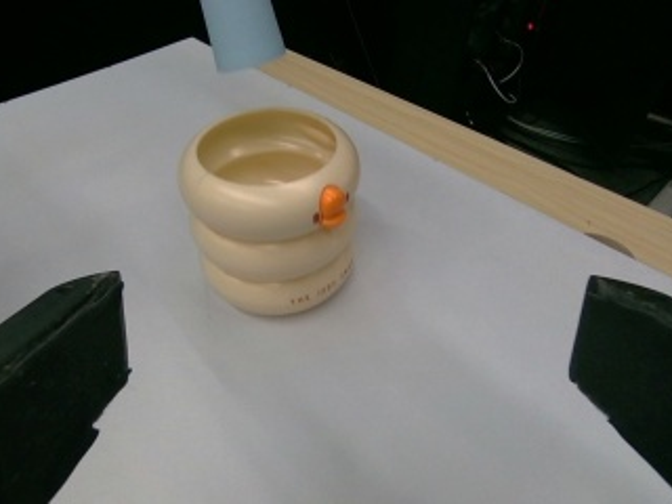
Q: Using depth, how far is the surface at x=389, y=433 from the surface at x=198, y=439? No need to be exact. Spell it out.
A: ten centimetres
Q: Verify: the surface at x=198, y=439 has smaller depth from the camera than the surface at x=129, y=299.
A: yes
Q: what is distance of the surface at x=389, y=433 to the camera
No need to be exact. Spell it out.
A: twenty-four centimetres
